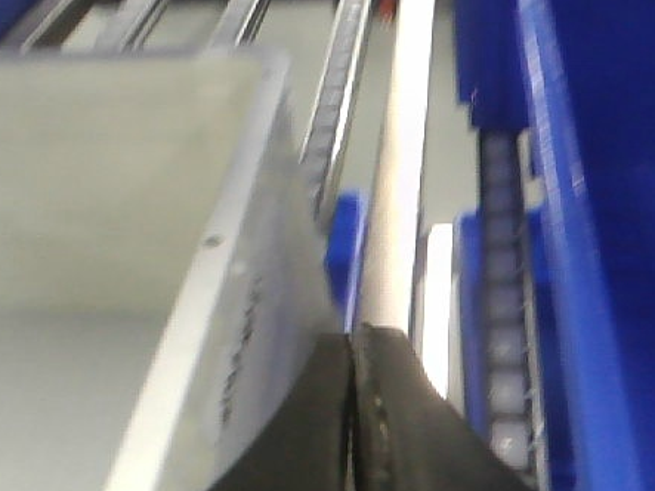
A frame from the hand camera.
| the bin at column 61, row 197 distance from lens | 18 inches |
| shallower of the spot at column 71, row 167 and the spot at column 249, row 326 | the spot at column 249, row 326 |
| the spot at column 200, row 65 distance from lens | 15 inches |
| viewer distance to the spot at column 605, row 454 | 10 inches |
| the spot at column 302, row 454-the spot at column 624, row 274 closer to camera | the spot at column 302, row 454 |
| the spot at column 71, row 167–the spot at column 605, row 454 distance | 13 inches |
